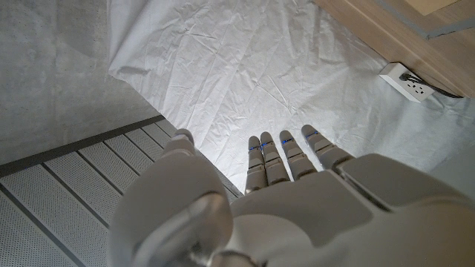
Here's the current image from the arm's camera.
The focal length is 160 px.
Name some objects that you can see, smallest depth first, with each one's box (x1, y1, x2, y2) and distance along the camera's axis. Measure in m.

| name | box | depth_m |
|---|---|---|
| white power outlet box | [379, 63, 434, 103] | 0.534 |
| white sheet | [108, 0, 475, 191] | 0.788 |

